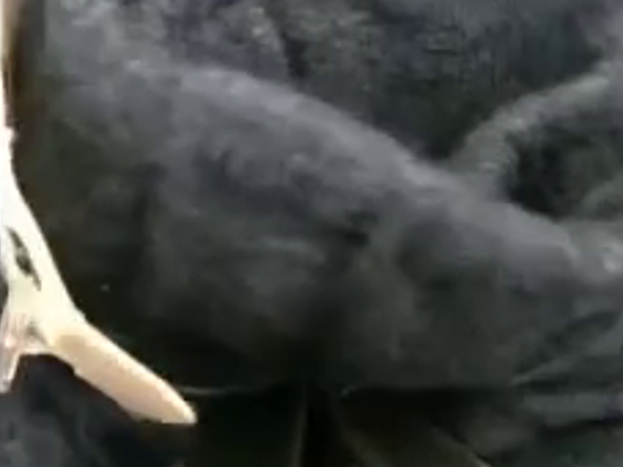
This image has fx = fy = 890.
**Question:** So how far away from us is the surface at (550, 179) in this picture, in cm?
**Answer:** Estimated at 9.7 cm.

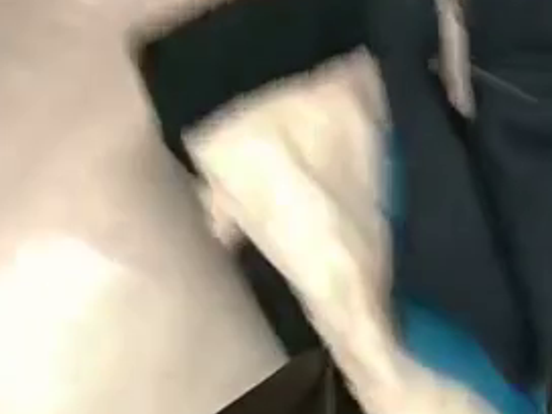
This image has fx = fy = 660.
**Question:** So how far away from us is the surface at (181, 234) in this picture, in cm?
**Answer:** Estimated at 34.3 cm.

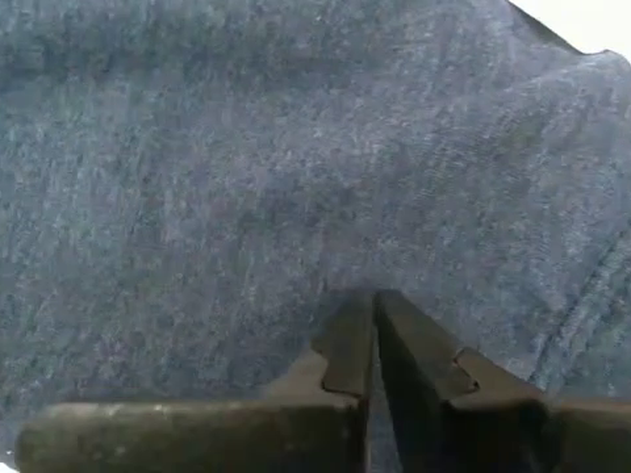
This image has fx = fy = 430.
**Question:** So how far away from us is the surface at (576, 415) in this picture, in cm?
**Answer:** Estimated at 3.3 cm.

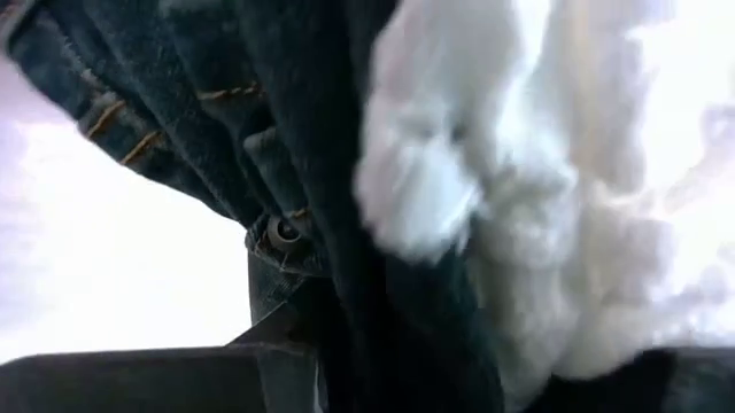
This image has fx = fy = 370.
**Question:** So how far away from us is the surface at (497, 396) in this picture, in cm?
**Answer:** Estimated at 6.3 cm.

